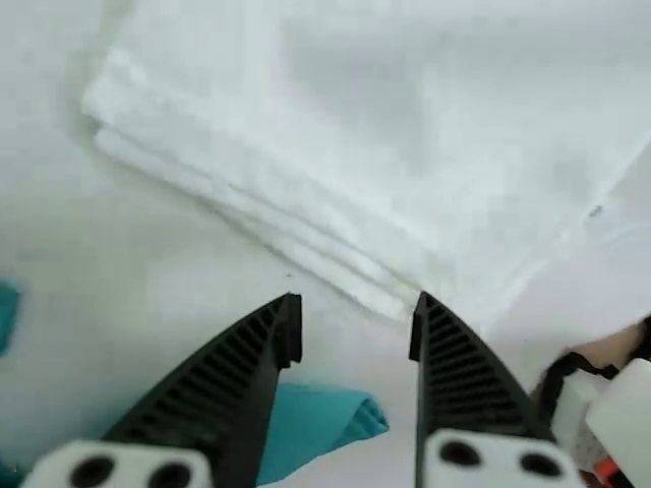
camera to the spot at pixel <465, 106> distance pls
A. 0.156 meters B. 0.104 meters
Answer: A.
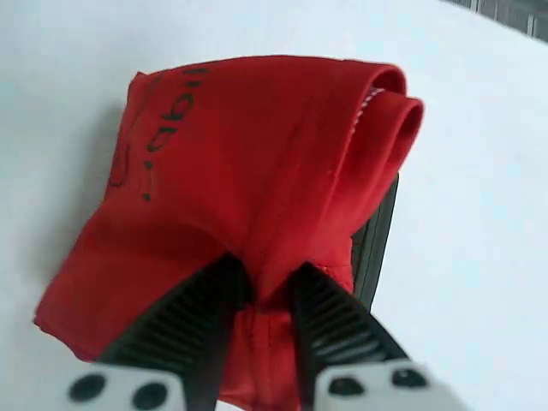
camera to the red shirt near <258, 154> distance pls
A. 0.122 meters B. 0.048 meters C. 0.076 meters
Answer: A.
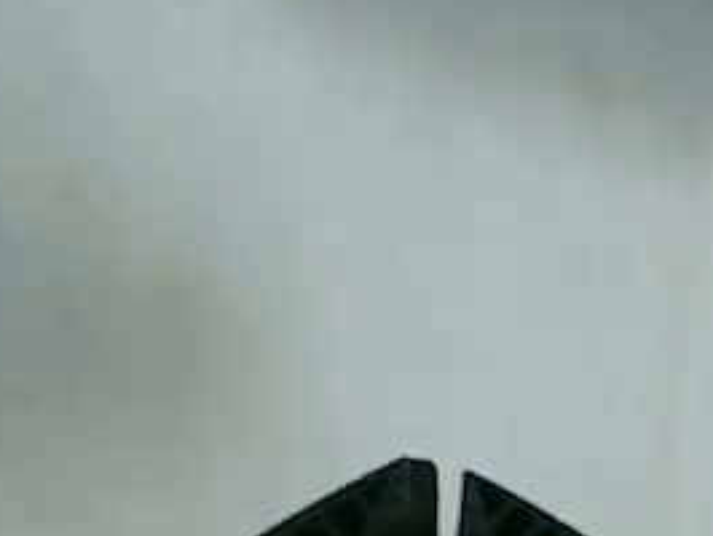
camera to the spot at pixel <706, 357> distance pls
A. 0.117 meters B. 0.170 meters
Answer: B.
